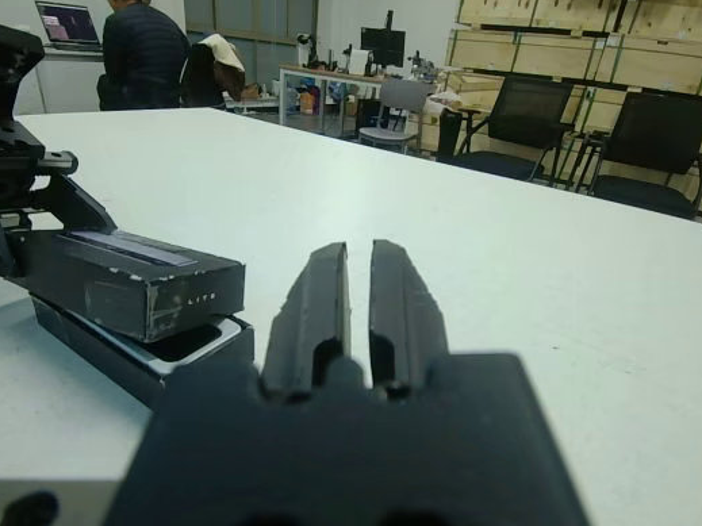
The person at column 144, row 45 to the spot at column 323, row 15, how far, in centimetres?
365.7 centimetres

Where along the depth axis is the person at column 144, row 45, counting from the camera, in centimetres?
208.4 centimetres

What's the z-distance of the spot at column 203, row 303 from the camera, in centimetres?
18.0 centimetres

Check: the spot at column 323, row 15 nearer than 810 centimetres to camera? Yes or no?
yes

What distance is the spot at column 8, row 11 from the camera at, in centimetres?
287.9 centimetres

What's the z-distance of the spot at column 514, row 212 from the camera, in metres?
0.469 metres

